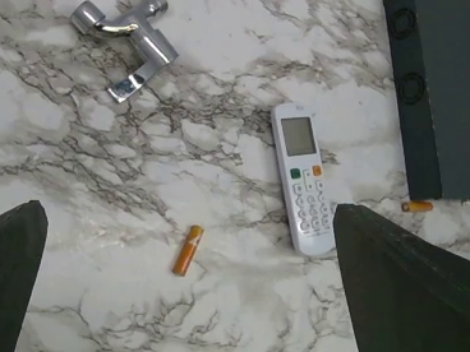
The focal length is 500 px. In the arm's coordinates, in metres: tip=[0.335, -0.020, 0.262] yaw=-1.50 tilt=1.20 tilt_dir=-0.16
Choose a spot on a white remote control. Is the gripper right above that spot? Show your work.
White remote control: at (296, 148)
Where the gripper would land: (26, 258)
Gap right in the image ≈ 0.230 m
Gap up in the image ≈ 0.108 m
Image right, in the arm's axes = (cos(yaw), sin(yaw)) = (cos(-1.50), sin(-1.50)) = (0.071, -0.997)
Image up, in the arm's axes = (-sin(yaw), cos(yaw)) = (0.997, 0.071)
Move = gap right × image right + gap up × image up = 0.230 × (0.071, -0.997) + 0.108 × (0.997, 0.071) = (0.124, -0.222) m
Goal = tip + move = (0.335, -0.020) + (0.124, -0.222) = (0.459, -0.242) m
Distance to move = √(0.124² + (-0.222)²) = 0.254 m
Lined up (within 0.02 m)? 0.254 ≥ 0.02, so no
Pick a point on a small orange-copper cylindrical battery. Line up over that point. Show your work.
Small orange-copper cylindrical battery: at (192, 241)
Where the gripper would land: (26, 258)
Gap right in the image ≈ 0.129 m
Gap up in the image ≈ 0.018 m
Image right, in the arm's axes = (cos(yaw), sin(yaw)) = (cos(-1.50), sin(-1.50)) = (0.071, -0.997)
Image up, in the arm's axes = (-sin(yaw), cos(yaw)) = (0.997, 0.071)
Move = gap right × image right + gap up × image up = 0.129 × (0.071, -0.997) + 0.018 × (0.997, 0.071) = (0.027, -0.127) m
Goal = tip + move = (0.335, -0.020) + (0.027, -0.127) = (0.362, -0.147) m
Distance to move = √(0.027² + (-0.127)²) = 0.130 m
Lined up before the move (within 0.02 m)? 0.130 ≥ 0.02, so no
